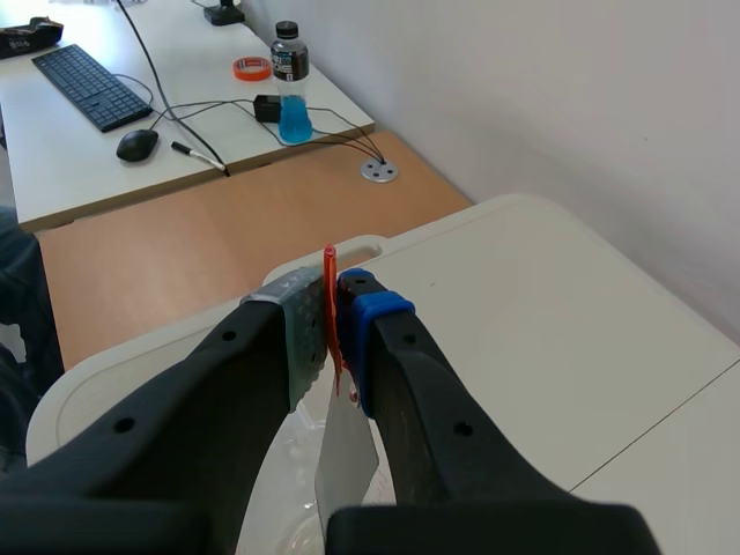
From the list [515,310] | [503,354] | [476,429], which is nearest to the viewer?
[476,429]

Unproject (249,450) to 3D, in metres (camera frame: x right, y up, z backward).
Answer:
(-0.025, -0.035, -0.089)

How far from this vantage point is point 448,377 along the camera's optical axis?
3.02 inches

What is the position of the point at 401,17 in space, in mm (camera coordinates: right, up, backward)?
(45, 467, -815)

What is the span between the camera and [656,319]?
0.415m

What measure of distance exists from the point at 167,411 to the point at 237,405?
0.018m

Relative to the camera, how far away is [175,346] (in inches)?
14.40

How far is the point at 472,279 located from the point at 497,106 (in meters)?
0.395

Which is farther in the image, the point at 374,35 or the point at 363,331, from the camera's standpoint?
the point at 374,35

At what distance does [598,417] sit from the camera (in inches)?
13.72

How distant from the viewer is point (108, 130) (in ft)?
3.013

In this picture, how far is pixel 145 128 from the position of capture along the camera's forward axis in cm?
93.3

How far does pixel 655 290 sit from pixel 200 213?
0.696m

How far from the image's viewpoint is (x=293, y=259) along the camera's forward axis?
2.424ft

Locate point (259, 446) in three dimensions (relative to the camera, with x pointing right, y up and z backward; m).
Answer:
(-0.024, -0.036, -0.093)

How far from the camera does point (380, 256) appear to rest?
0.445 m

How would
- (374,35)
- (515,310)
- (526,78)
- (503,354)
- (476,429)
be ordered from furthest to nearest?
(374,35), (526,78), (515,310), (503,354), (476,429)

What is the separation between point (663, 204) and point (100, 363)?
618 mm

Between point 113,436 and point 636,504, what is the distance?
1.164ft

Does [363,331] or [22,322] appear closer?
[363,331]

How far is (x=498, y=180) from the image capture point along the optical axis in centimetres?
77.3

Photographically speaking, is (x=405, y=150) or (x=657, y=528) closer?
(x=657, y=528)

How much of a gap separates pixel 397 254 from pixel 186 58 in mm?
1014
